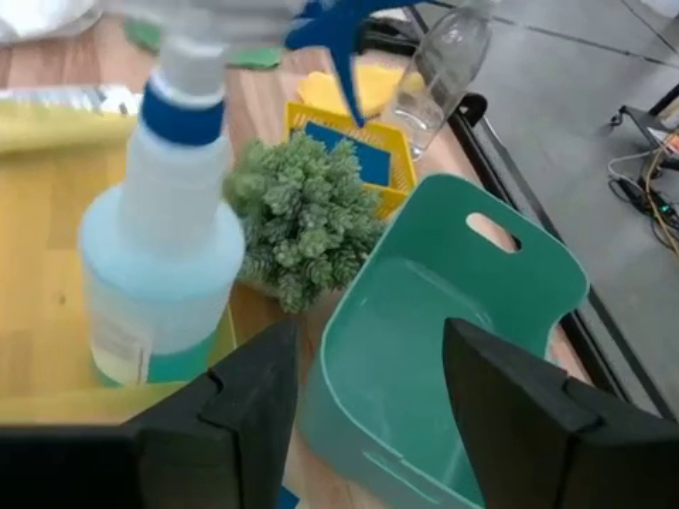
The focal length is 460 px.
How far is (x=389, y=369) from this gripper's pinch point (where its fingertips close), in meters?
0.342

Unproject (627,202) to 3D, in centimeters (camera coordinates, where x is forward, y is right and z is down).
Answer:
(277.0, 171.9, -30.9)

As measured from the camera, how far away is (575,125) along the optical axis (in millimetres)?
3126

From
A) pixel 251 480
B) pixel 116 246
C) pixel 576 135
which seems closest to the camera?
pixel 251 480

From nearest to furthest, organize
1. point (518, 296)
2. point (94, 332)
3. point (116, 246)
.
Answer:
point (116, 246), point (94, 332), point (518, 296)

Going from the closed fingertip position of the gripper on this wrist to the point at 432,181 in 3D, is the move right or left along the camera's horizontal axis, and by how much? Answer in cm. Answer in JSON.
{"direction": "right", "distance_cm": 7.8}

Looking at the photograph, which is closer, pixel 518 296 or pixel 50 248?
pixel 50 248

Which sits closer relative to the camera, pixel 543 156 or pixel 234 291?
pixel 234 291

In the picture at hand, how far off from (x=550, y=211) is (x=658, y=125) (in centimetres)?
150.3

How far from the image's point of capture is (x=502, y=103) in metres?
2.908

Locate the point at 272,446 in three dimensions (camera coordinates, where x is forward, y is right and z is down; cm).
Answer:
(7.8, -1.1, 3.3)

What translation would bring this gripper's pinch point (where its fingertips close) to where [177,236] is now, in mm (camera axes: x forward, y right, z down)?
(108, -85, -28)

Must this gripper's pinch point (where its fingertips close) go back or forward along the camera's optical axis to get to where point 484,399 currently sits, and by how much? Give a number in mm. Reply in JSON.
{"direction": "back", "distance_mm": 27}

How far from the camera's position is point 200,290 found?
0.238 meters

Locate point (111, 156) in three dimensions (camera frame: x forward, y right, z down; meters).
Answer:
(0.450, -0.225, -0.097)

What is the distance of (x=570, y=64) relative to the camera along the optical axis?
12.240 ft

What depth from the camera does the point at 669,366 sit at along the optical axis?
80.83 inches

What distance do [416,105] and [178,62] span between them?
18.48 inches

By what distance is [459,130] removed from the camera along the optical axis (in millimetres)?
719

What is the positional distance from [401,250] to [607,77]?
4.256 metres

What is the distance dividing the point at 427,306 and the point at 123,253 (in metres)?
0.346

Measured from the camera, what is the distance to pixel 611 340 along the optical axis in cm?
201.9

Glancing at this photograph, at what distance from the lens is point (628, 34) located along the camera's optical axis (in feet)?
15.563

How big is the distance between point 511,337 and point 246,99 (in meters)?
0.425

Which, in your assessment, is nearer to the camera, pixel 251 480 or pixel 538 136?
pixel 251 480

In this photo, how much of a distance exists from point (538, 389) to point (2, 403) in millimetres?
352

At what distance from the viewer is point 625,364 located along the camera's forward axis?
1.963 meters
